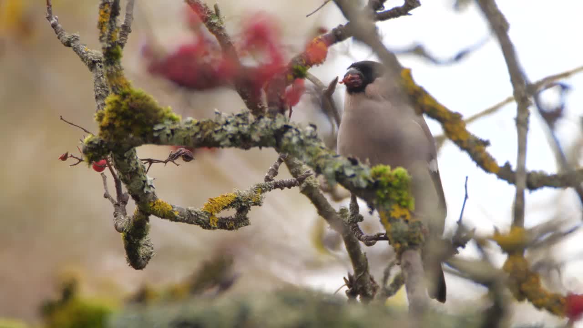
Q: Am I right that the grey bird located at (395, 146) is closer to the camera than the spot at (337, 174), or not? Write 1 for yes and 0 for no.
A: 0
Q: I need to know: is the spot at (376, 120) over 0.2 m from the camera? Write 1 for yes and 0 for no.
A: 1
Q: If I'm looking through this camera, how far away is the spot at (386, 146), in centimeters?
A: 44.7 cm
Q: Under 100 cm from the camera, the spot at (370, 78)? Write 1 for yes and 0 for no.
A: 1
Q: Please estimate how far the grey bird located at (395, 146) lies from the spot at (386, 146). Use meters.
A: 0.005 m
